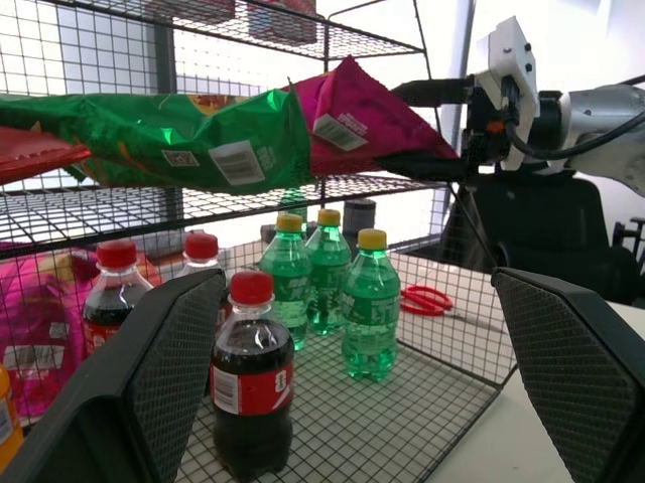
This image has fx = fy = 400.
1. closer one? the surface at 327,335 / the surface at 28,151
The surface at 28,151.
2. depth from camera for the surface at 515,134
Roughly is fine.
11 inches.
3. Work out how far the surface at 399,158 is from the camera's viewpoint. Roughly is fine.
11 inches.
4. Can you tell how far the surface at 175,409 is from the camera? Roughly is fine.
3 inches.
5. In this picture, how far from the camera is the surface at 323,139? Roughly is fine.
9 inches.
